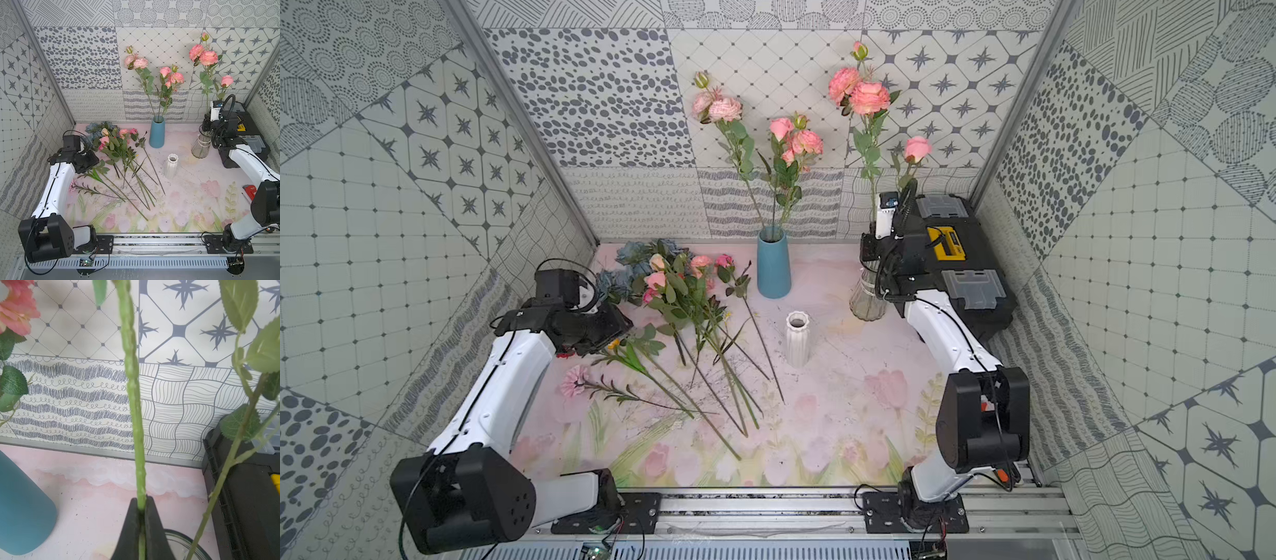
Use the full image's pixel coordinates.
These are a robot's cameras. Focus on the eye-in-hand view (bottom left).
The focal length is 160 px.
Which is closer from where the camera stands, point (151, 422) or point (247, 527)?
point (247, 527)

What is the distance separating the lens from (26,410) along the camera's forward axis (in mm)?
438

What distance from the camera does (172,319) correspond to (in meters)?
0.26

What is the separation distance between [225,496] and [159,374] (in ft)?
0.80

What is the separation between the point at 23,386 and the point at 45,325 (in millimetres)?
165

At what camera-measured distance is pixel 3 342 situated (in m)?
0.17

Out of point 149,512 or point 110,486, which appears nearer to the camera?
point 149,512

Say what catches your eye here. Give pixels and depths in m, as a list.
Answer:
- black toolbox (251, 498): 0.224 m

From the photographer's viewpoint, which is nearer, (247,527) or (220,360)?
(247,527)

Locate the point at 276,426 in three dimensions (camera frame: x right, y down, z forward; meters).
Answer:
(0.257, 0.012, 0.296)

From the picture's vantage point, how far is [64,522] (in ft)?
1.13

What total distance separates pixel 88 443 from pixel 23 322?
374 millimetres

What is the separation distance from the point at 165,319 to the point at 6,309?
8.38 inches

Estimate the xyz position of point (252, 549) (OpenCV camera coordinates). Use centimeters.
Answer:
(15.2, 16.2, 21.5)

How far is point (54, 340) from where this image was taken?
30.5 centimetres

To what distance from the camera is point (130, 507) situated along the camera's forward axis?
0.09m

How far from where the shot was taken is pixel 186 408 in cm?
36.5

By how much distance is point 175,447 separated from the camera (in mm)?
451
